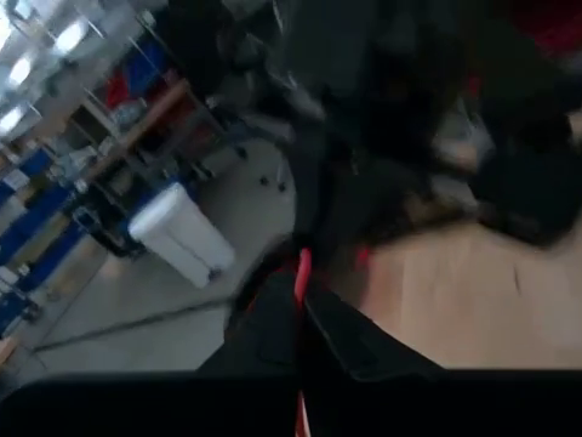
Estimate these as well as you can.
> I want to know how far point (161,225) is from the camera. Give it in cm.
About 235.5 centimeters from the camera.
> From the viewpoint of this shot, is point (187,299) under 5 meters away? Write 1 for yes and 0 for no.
1
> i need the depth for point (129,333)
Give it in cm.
The camera is 286.2 centimeters from point (129,333).
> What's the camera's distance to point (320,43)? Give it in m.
0.142 meters from the camera.
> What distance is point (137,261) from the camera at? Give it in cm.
Roughly 390.9 centimeters.
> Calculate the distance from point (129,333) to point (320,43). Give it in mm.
Around 3126 millimeters.
